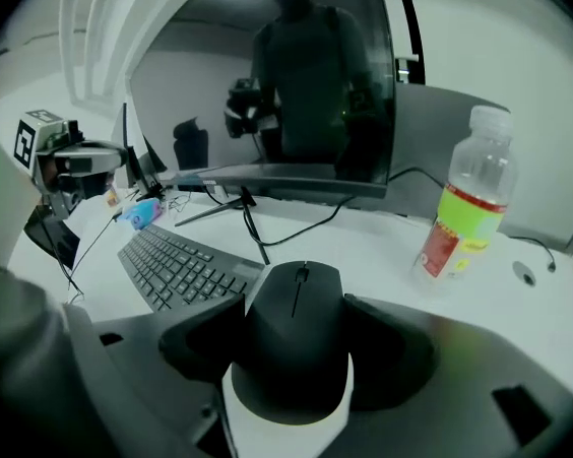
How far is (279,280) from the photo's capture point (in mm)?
116

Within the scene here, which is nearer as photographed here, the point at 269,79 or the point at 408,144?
the point at 269,79

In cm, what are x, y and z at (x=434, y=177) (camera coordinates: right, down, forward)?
(25.4, -8.6, 19.0)

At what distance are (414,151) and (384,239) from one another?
0.16 meters

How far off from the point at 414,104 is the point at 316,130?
18.0 centimetres

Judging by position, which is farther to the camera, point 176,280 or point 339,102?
point 176,280

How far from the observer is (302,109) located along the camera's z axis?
0.14m

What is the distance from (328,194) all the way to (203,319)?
310 mm

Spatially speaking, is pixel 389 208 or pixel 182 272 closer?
pixel 182 272

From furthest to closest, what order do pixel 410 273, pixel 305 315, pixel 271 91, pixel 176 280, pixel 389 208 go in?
pixel 389 208, pixel 176 280, pixel 410 273, pixel 271 91, pixel 305 315

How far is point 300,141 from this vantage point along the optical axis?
0.16 metres

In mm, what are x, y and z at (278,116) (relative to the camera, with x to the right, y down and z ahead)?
(-11, -133, 155)

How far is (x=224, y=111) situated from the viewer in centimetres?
17.9

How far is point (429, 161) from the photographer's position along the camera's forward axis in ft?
0.60

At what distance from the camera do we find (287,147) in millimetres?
176

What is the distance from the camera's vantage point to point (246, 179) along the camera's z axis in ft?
0.78

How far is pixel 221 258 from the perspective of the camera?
0.731 feet

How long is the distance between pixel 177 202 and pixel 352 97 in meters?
0.65

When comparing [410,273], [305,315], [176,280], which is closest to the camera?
[305,315]

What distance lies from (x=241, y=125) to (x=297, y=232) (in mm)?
203

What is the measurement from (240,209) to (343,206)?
0.26m

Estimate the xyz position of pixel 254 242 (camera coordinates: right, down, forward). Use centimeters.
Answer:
(-5.9, 2.5, 28.2)

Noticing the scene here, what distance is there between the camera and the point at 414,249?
0.20m
